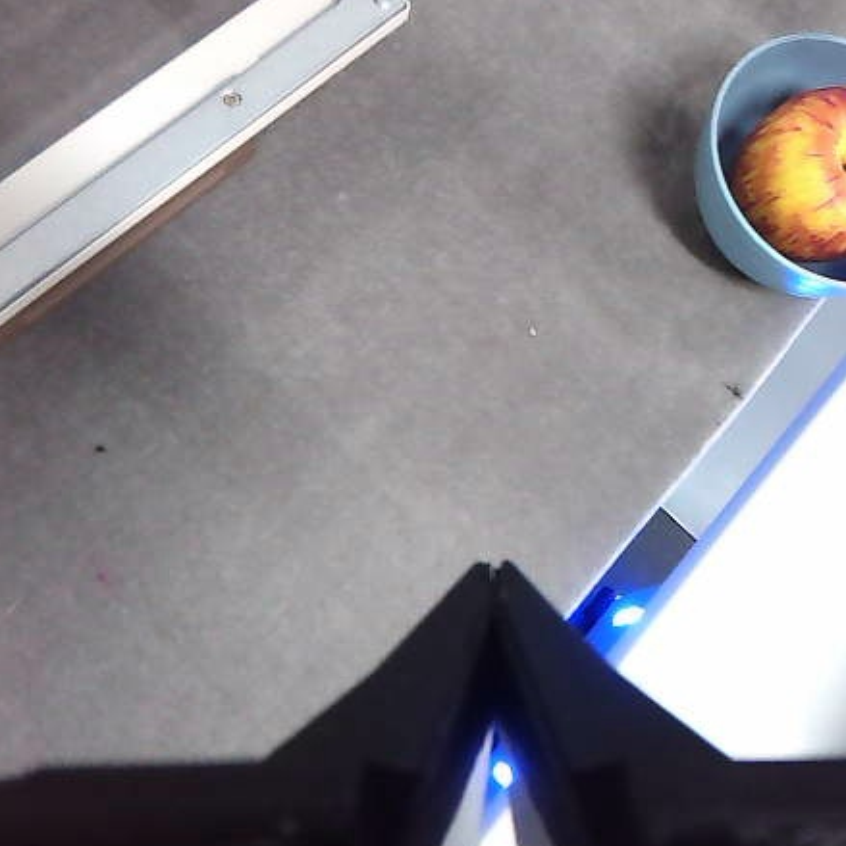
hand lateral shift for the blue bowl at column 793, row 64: 135 millimeters to the right
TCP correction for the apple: 142 millimeters to the right and 37 millimeters up
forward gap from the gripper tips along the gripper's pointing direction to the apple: 283 millimeters
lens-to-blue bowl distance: 398 millimeters
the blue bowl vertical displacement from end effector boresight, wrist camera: 80 millimeters up
